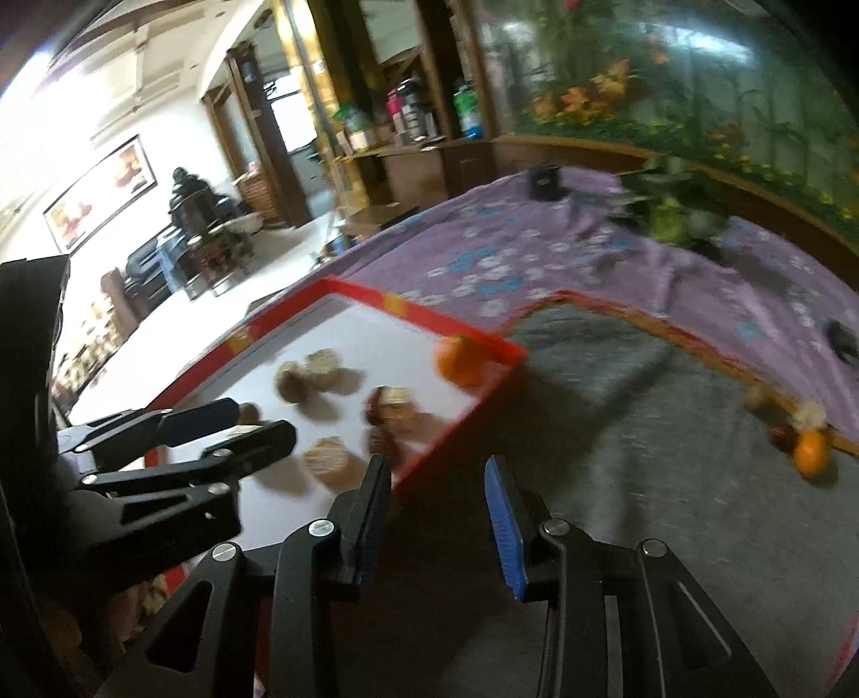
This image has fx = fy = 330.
To get the leafy green plant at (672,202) more centred, should the arm rotate the camera a bit left?
1. no 2. yes
Answer: 1
Would the claim 'the orange at (460,357) sits to the left of the leafy green plant from the camera's view' be a mistake?
1. yes 2. no
Answer: 2
